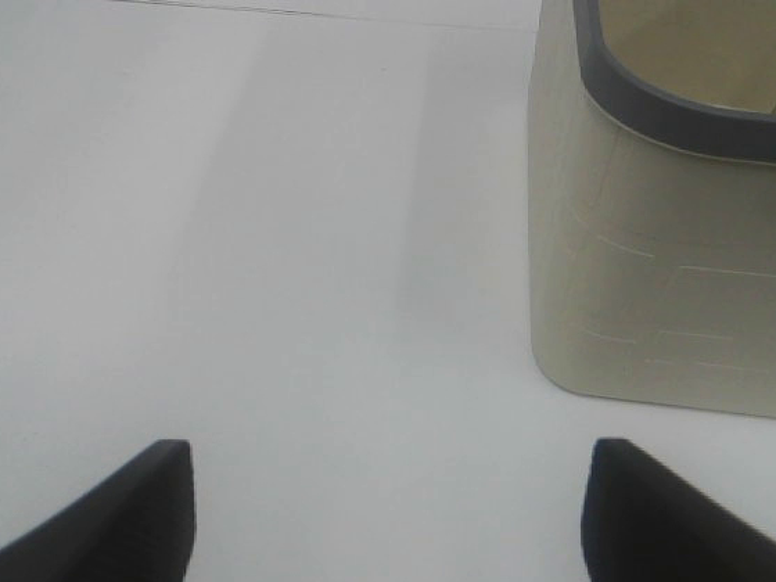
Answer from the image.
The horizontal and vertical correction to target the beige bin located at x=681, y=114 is 0.109 m right and 0.048 m up.
